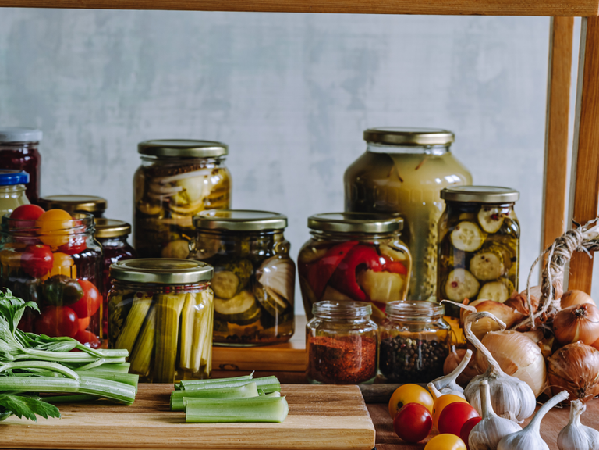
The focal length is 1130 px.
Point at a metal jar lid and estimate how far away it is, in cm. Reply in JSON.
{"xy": [161, 270], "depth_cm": 90.9}
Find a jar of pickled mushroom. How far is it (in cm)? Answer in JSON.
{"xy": [406, 190], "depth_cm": 103.6}
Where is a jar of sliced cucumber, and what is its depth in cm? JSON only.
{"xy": [477, 244], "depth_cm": 99.7}
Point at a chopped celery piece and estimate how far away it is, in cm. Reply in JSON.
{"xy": [235, 410], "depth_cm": 85.4}
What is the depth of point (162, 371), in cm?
92.5
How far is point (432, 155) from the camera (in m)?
1.053
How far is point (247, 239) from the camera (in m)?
0.996
